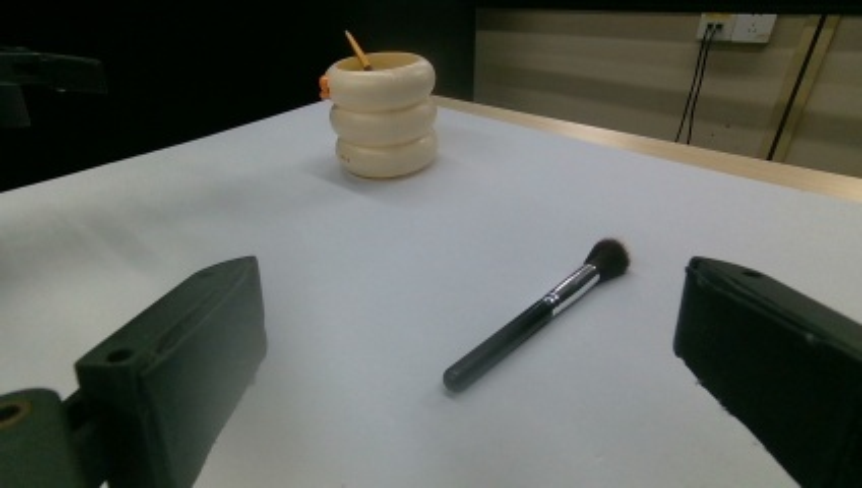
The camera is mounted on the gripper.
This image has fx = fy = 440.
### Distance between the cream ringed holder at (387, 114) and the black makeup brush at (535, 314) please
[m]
Around 0.228 meters.

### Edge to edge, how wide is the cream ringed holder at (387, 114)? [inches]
About 3.8 inches.

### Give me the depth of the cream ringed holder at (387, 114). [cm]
Around 38.3 centimeters.

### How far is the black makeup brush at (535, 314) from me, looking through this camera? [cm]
24.1 centimeters or so.

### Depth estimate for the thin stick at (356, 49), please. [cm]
I'd say 42.3 centimeters.

